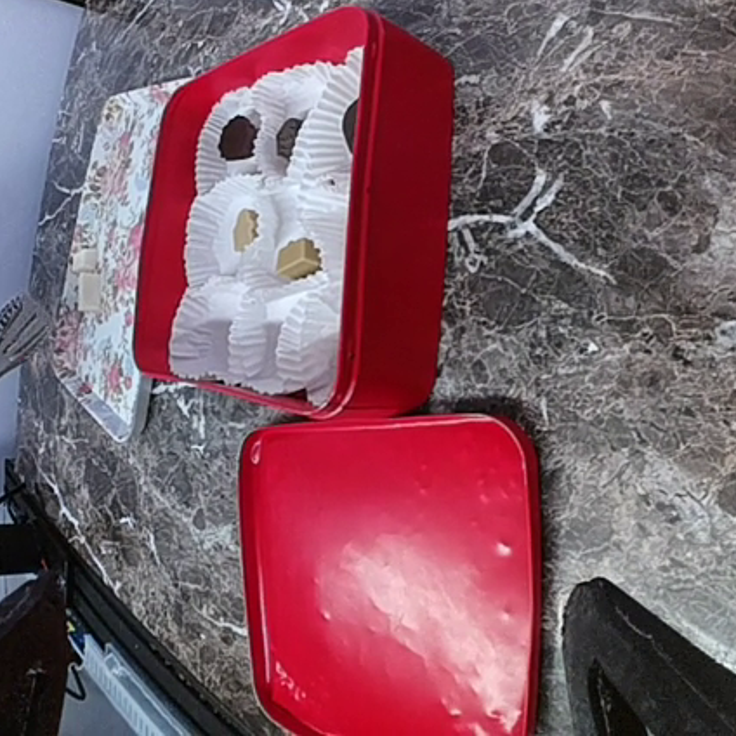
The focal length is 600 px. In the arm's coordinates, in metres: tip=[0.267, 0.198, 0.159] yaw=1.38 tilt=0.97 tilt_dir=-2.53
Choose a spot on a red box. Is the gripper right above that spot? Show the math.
Red box: pixel (405, 111)
Spot straight below the gripper: (609, 503)
Offset right in the picture: about -0.062 m
Offset up in the picture: about 0.163 m
Picture right, in the arm's axes = (cos(yaw), sin(yaw)) = (cos(1.38), sin(1.38)) = (0.190, 0.982)
Picture up, in the arm's axes = (-sin(yaw), cos(yaw)) = (-0.982, 0.190)
Move = offset right * picture right + offset up * picture up = -0.062 * (0.190, 0.982) + 0.163 * (-0.982, 0.190) = (-0.172, -0.030) m
Goal = tip + move = (0.267, 0.198) + (-0.172, -0.030) = (0.095, 0.168) m
Distance to move = sqrt((-0.172)^2 + (-0.030)^2) = 0.175 m
Lined up (within 0.02 m)? 0.175 >= 0.02, so no
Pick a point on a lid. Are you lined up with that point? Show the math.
Lid: pixel (389, 532)
Spot straight below the gripper: (609, 503)
Offset right in the picture: about -0.106 m
Offset up in the picture: about -0.019 m
Picture right, in the arm's axes = (cos(yaw), sin(yaw)) = (cos(1.38), sin(1.38)) = (0.190, 0.982)
Picture up, in the arm's axes = (-sin(yaw), cos(yaw)) = (-0.982, 0.190)
Move = offset right * picture right + offset up * picture up = -0.106 * (0.190, 0.982) + (-0.019) * (-0.982, 0.190) = (-0.001, -0.108) m
Goal = tip + move = (0.267, 0.198) + (-0.001, -0.108) = (0.266, 0.090) m
Distance to move = sqrt((-0.001)^2 + (-0.108)^2) = 0.108 m
Lined up (within 0.02 m)? 0.108 >= 0.02, so no
